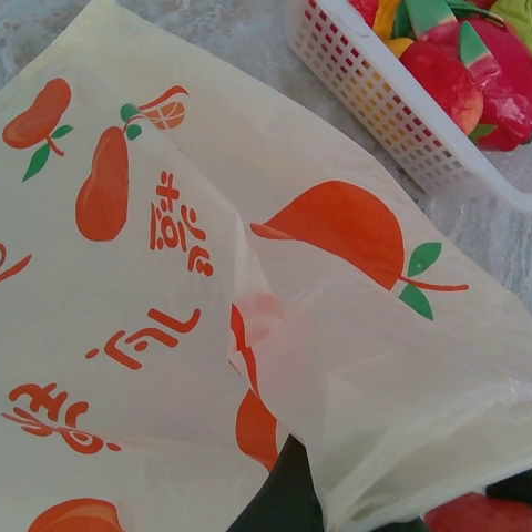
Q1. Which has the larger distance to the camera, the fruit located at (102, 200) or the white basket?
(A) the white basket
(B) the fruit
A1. (A)

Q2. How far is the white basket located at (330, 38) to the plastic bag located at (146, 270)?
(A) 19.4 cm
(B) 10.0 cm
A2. (A)

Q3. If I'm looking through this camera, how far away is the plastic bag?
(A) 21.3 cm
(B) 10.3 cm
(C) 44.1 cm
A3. (A)

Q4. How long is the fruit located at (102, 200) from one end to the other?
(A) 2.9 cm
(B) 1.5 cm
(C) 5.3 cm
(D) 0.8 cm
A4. (C)

